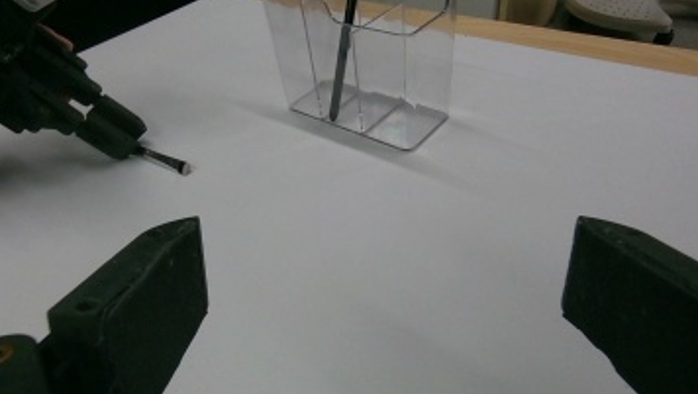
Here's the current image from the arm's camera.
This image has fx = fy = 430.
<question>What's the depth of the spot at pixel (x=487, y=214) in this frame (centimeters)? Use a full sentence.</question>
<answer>The depth of the spot at pixel (x=487, y=214) is 26 centimeters.</answer>
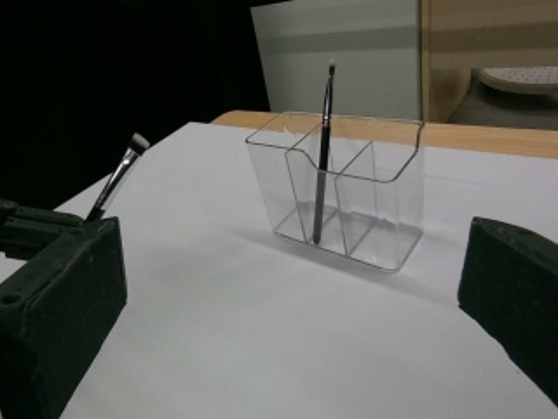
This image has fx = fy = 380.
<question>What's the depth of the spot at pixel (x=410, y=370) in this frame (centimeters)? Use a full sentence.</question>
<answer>The depth of the spot at pixel (x=410, y=370) is 24 centimeters.</answer>
